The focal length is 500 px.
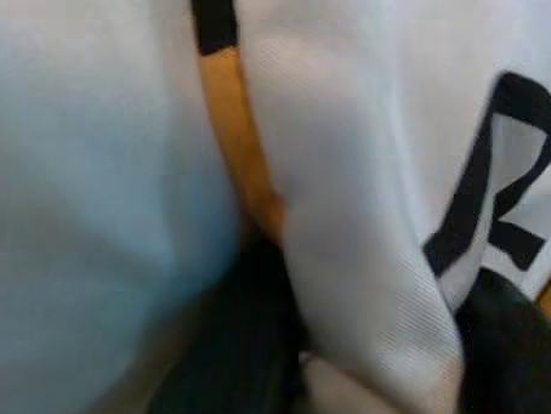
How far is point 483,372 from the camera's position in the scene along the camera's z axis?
65mm

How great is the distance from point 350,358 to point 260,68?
4.0cm

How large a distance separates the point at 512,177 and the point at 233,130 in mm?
48

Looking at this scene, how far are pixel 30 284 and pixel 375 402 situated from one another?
1.87 inches

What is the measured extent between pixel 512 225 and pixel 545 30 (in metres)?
0.037

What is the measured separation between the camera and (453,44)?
2.61 inches

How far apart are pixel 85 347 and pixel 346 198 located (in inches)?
1.74

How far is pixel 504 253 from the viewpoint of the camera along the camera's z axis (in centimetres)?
9.4

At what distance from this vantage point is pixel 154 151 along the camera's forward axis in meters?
0.067

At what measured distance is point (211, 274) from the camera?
79mm

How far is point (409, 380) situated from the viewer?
61 millimetres

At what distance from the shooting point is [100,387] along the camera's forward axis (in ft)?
0.256

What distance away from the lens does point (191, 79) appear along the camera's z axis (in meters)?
0.068

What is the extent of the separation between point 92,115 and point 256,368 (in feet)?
0.121

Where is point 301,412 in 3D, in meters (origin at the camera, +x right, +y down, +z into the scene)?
(0.004, 0.029, 0.068)

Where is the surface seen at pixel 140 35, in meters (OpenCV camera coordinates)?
(-0.017, -0.021, 0.064)

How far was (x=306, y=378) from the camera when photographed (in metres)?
0.068

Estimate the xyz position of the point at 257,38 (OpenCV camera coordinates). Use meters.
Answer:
(-0.002, -0.021, 0.063)
